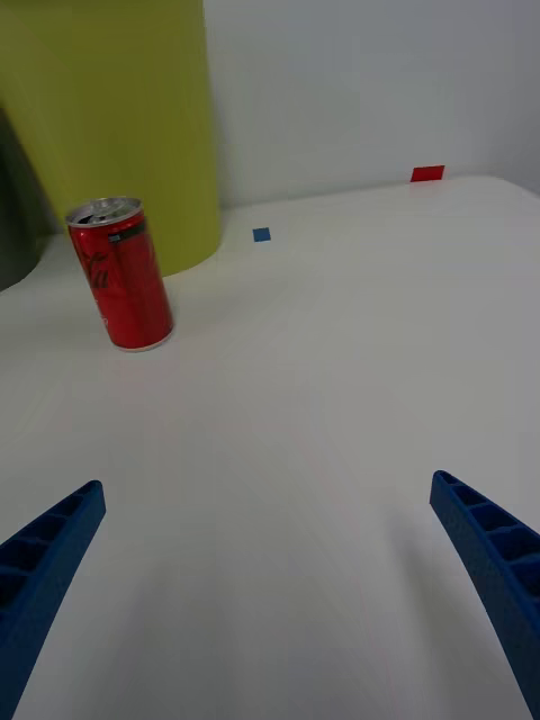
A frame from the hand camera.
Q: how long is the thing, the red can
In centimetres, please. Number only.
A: 11.3
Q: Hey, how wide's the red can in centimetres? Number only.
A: 5.1
